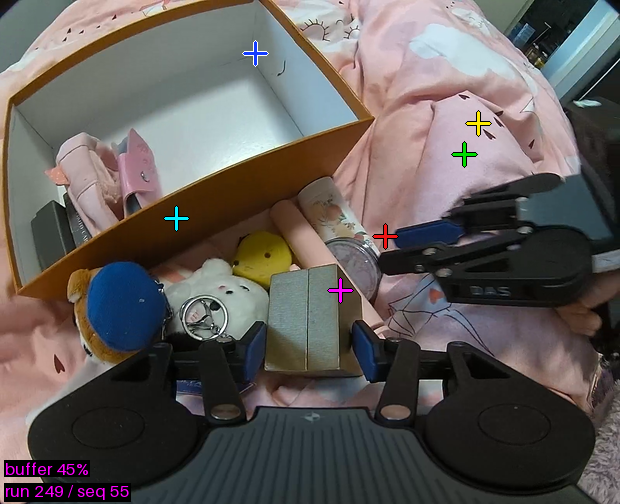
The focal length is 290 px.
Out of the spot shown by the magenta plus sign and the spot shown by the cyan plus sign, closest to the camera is the spot shown by the magenta plus sign.
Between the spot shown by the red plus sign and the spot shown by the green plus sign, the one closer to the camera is the spot shown by the green plus sign.
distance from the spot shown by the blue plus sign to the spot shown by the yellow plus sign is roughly 11.2 inches
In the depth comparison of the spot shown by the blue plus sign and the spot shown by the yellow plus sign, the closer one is the spot shown by the yellow plus sign.
